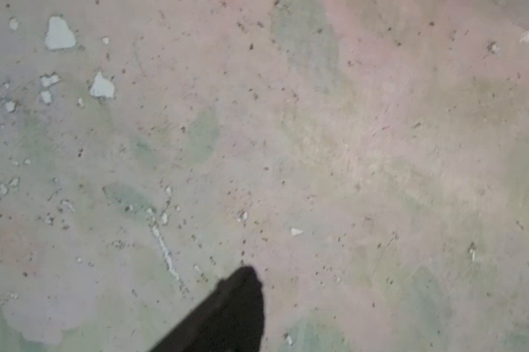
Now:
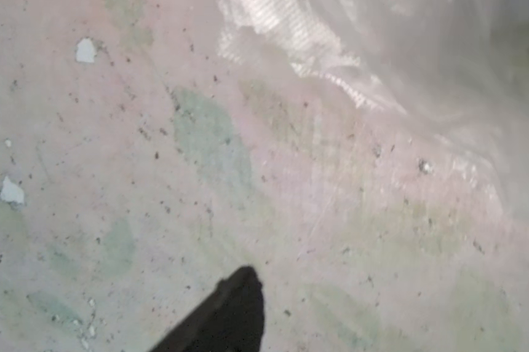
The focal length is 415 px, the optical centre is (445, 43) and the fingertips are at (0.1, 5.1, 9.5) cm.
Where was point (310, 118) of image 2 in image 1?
[397, 8]
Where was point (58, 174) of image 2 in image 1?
[152, 67]
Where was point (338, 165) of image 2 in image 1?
[417, 49]
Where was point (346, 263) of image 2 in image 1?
[416, 136]
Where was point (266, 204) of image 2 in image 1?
[348, 87]
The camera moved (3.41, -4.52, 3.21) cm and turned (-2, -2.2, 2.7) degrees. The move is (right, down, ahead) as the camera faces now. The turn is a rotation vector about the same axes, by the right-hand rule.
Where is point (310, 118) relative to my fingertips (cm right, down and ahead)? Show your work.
In image 1: (397, 8)
Lens distortion: small
With the camera's turn undone = (397, 8) rotated by (2, 2.2, -2.7) degrees = (411, -5)
Parallax in y = -5 - 118 = -123 px
Pixels from centre = -5 - 43 = -48 px
Depth = (focal length × move down - pixels from centre × move ahead) / parallax = (415 × (-4.52) - (-48) × 3.21) / (-123) = (-1875.8 - (-154.08)) / (-123) = -1721.72 / (-123) = 14.0 cm
Right of the camera = (x - centre x) × depth / focal length = (310 - 445) × 14.0 / 415 = -4.6 cm
Down from the camera = (y - centre y) × depth / focal length = (118 - 43) × 14.0 / 415 = 2.5 cm
Offset = (right, down, depth) - fingertips = (-4.6, 2.5, 14.0) - (0.1, 5.1, 9.5) = (-4.7, -2.6, 4.5) cm
Is that point where the fingertips would close? no
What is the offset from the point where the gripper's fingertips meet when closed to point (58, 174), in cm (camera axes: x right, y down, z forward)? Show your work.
In image 1: (152, 67)
Lens distortion: small
With the camera's turn undone = (152, 67) rotated by (2, 2.2, -2.7) degrees = (177, 65)
Parallax in x = 177 - 58 = 119 px
Pixels from centre = 177 - 445 = -268 px
Depth = (focal length × move right - pixels from centre × move ahead) / parallax = (415 × 3.41 - (-268) × 3.21) / 119 = (1415.15 - (-860.28)) / 119 = 2275.43 / 119 = 19.1 cm
Right of the camera ≈ -17.9 cm
Down from the camera ≈ 5.6 cm
Offset = (right, down, depth) - fingertips = (-17.9, 5.6, 19.1) - (0.1, 5.1, 9.5) = (-18.0, 0.5, 9.6) cm
Is that point where the fingertips would close? no
